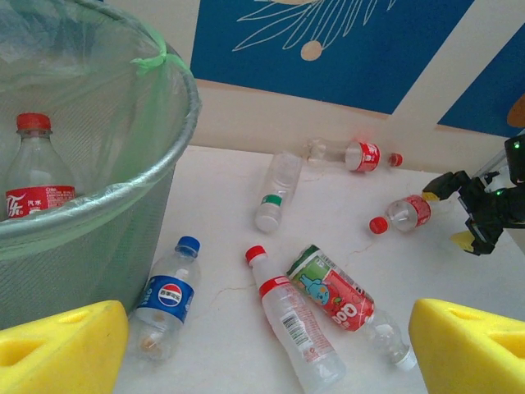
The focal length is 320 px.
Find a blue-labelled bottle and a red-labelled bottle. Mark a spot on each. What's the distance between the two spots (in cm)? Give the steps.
Blue-labelled bottle: pixel (159, 316), depth ≈ 35.1 cm
Red-labelled bottle: pixel (38, 180), depth ≈ 33.2 cm
Offset across the image ≈ 19.0 cm
Depth offset = 35.1 − 33.2 = 1.9 cm
Straight-line distance = √(offset across the image² + depth offset²) = √(19.0² + 1.9²) = 19.1 cm
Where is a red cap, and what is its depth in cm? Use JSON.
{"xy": [29, 121], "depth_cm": 33.9}
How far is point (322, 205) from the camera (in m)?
0.62
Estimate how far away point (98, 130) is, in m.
0.36
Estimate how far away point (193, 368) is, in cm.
37.9
